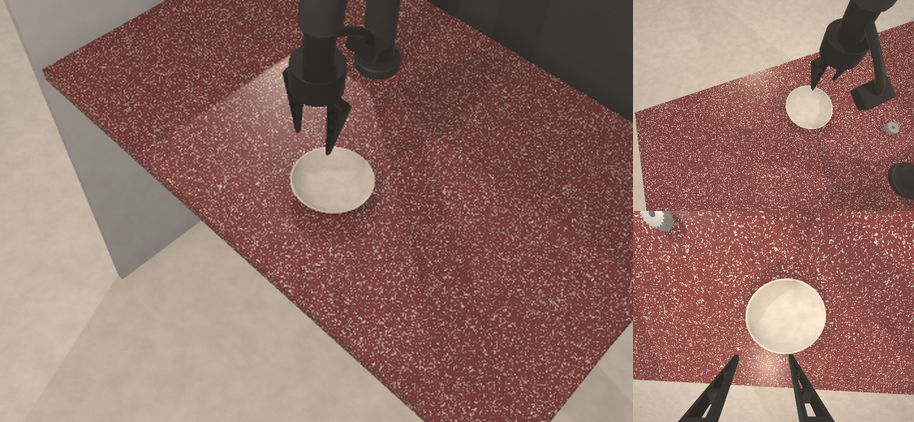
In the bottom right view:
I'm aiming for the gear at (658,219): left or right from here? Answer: left
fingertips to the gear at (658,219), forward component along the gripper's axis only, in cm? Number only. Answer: 9.5
